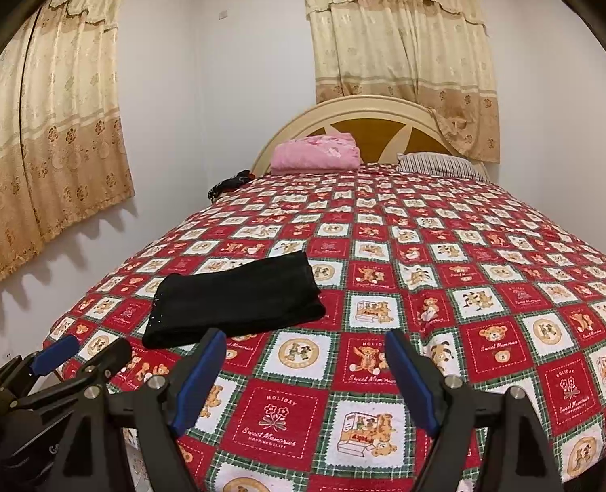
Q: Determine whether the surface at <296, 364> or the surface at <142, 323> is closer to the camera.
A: the surface at <296, 364>
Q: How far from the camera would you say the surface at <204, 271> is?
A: 20.1 inches
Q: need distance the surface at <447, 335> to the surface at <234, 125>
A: 85.3 inches
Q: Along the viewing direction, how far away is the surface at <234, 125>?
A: 75.4 inches
